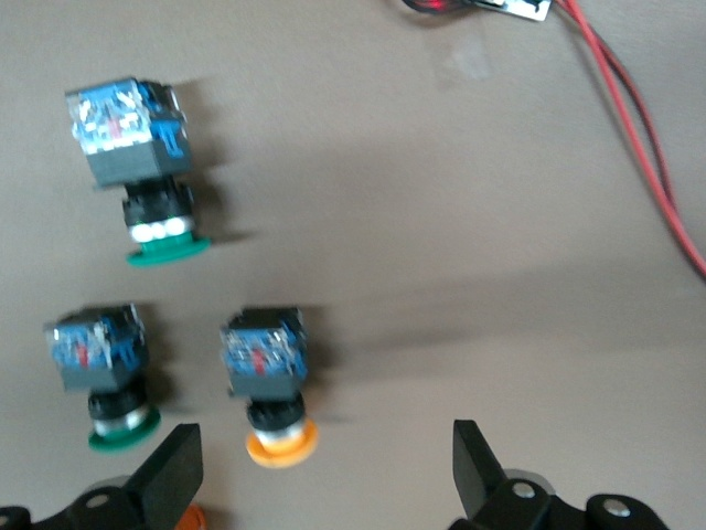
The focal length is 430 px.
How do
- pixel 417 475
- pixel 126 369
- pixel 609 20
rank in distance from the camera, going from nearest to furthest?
pixel 609 20 → pixel 126 369 → pixel 417 475

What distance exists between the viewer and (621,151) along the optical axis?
7.06 inches

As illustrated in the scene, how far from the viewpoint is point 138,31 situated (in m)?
0.189

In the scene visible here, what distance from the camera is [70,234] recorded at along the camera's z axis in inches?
9.09

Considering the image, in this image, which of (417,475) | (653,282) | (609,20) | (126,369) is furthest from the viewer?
(417,475)

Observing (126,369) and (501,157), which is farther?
(126,369)

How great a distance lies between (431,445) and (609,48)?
0.212m

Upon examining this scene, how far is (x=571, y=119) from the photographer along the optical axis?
6.98 inches

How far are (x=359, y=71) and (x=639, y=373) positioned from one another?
199 mm

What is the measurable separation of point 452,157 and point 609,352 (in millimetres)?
125

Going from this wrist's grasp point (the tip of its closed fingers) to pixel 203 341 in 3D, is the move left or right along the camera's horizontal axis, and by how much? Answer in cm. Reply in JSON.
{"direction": "left", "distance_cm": 7.7}

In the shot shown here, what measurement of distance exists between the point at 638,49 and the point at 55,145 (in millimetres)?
267

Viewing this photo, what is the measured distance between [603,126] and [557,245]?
2.10 inches

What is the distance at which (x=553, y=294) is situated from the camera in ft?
0.671

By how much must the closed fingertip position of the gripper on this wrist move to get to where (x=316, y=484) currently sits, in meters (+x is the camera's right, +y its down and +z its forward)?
(-0.015, 0.073, 0.105)

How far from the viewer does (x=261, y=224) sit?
21.4 cm

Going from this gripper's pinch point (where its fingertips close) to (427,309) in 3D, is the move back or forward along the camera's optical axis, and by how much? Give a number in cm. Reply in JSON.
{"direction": "forward", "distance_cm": 5.2}

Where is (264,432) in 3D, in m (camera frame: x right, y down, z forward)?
(-0.048, 0.084, 0.221)

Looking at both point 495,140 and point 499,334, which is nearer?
point 495,140

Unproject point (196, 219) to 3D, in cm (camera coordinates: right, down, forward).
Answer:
(-8.2, -2.6, 21.8)

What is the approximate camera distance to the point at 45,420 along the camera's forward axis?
11.13 inches

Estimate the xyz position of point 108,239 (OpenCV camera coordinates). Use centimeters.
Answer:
(-13.3, -1.7, 22.9)

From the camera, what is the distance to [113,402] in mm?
235

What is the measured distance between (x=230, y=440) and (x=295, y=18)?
23.6 cm

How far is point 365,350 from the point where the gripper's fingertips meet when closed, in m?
0.071

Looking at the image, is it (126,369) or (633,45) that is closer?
(633,45)

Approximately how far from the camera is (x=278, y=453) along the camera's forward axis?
0.741 ft
